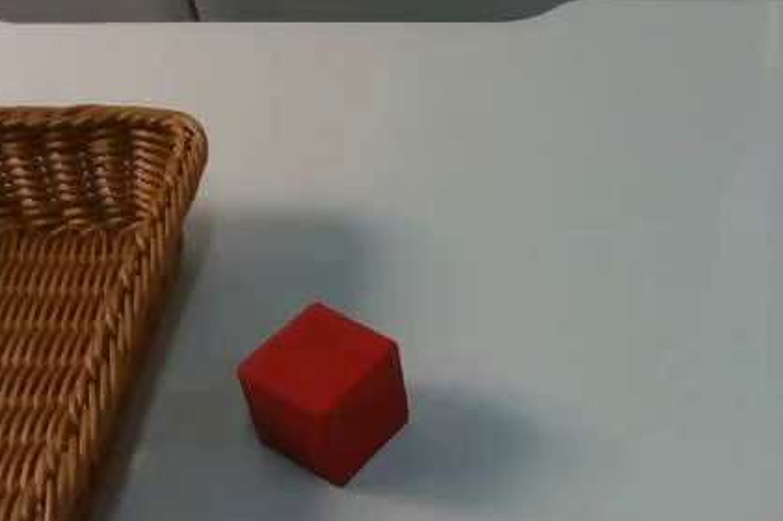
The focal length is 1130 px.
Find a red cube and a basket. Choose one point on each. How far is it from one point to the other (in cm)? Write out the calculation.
Red cube: pixel (322, 384), depth ≈ 46.7 cm
Basket: pixel (58, 207), depth ≈ 60.7 cm
Offset across the image ≈ 19.0 cm
Depth offset = 60.7 - 46.7 = 14.0 cm
Distance = sqrt(offset across the image^2 + depth offset^2) = sqrt(19.0^2 + 14.0^2) = 23.6 cm
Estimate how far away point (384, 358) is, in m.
0.477
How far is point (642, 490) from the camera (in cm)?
48.9
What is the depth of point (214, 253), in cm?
60.1
